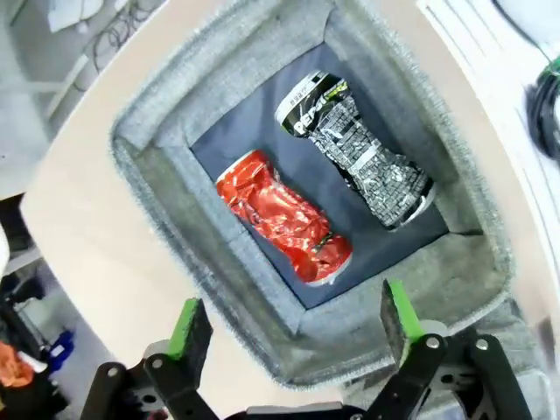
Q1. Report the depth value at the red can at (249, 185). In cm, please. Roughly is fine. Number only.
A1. 25

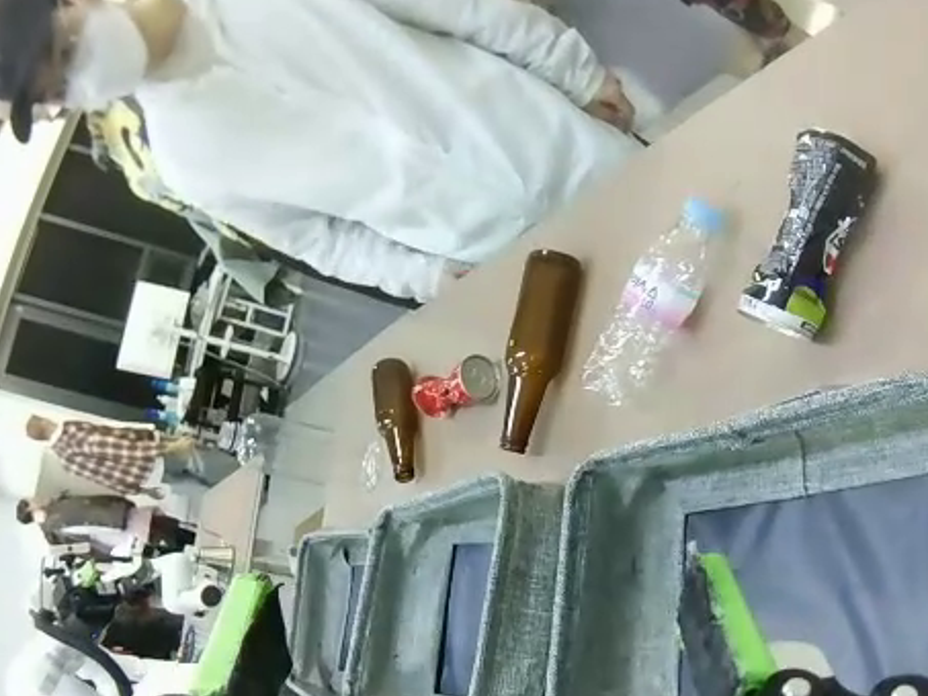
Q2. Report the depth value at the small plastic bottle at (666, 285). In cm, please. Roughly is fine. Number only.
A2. 53

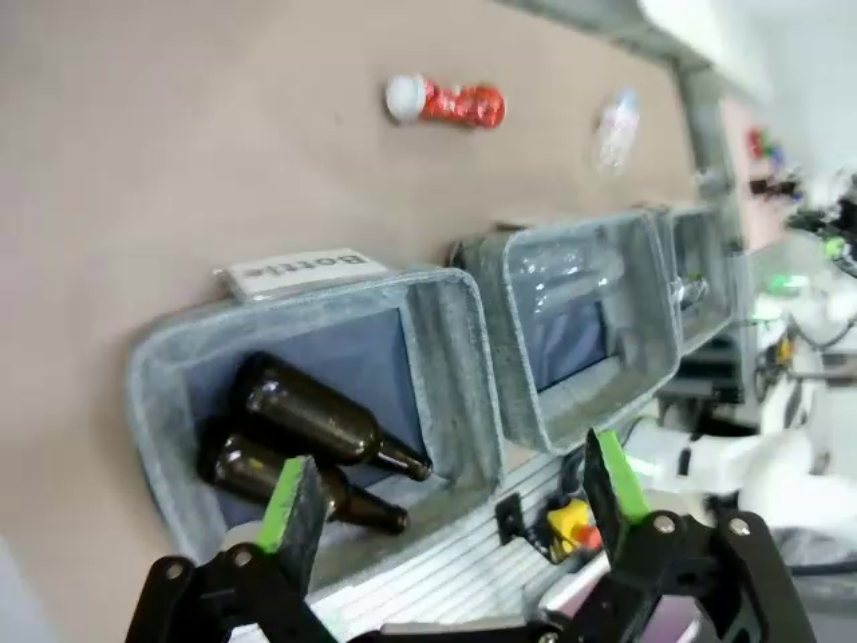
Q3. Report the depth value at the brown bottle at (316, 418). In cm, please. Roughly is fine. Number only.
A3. 36

